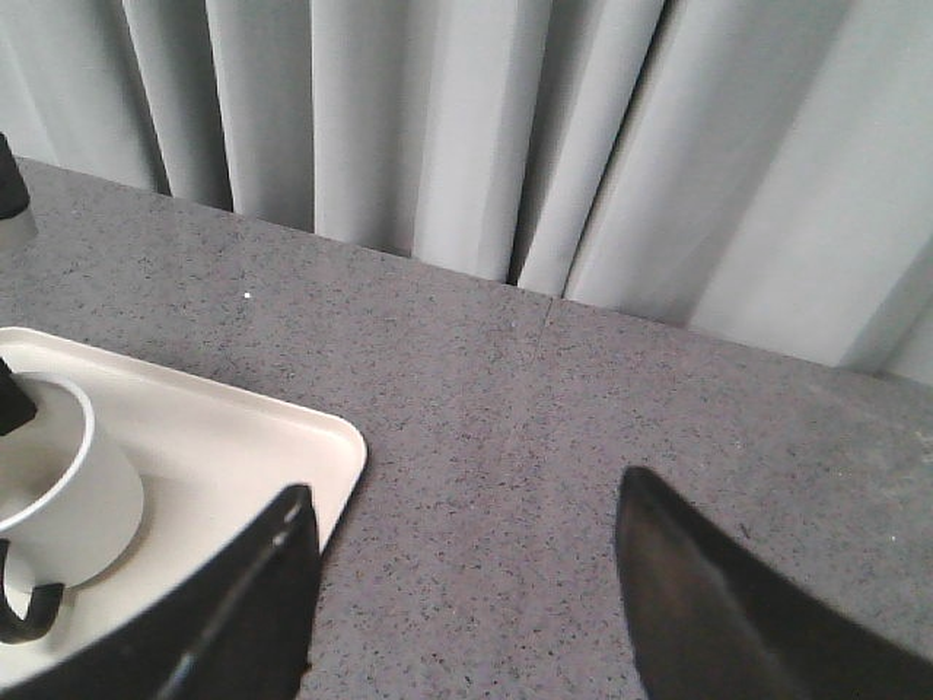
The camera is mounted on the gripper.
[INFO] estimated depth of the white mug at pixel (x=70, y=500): 34.8 centimetres.
